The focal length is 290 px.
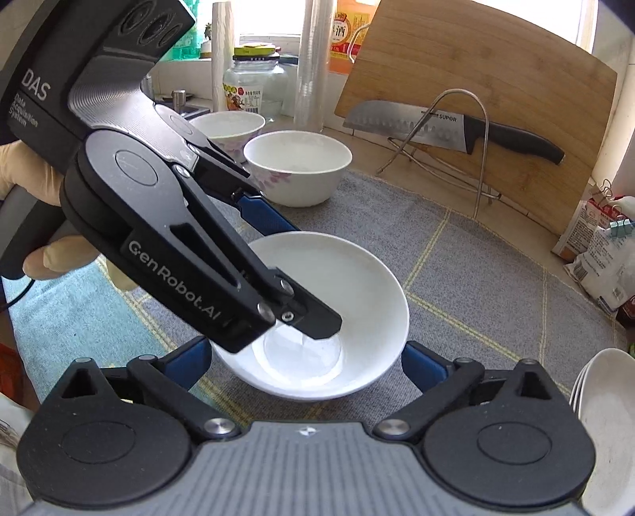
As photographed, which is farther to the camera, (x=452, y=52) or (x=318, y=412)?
(x=452, y=52)

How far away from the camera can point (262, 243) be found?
0.17m

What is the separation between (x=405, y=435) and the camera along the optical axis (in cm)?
5.3

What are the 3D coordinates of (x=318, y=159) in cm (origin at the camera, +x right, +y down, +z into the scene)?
(1.3, -13.0, 32.4)

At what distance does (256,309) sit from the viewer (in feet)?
0.30

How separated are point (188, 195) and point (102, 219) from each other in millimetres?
38

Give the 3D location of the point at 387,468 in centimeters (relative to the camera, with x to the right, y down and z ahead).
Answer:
(1.5, 3.6, 4.4)

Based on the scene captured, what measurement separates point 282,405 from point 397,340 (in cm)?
8.4

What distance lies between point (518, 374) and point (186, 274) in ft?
0.34

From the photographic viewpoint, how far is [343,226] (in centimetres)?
28.7

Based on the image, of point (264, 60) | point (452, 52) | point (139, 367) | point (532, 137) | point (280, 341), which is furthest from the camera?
point (264, 60)

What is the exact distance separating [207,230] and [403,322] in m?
0.09

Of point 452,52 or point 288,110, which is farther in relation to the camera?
point 288,110

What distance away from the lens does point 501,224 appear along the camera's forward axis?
331 mm

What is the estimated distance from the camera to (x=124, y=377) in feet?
0.24

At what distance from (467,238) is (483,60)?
0.23 m

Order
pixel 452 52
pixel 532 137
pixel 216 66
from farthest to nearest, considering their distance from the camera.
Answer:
1. pixel 216 66
2. pixel 452 52
3. pixel 532 137

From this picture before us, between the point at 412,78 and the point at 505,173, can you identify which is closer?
the point at 505,173

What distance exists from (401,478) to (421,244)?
0.880 feet

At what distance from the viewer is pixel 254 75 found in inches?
15.92

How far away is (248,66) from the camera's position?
15.64 inches

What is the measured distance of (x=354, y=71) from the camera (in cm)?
35.0

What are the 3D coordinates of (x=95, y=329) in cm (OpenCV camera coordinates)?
(-16.4, 4.4, 18.3)
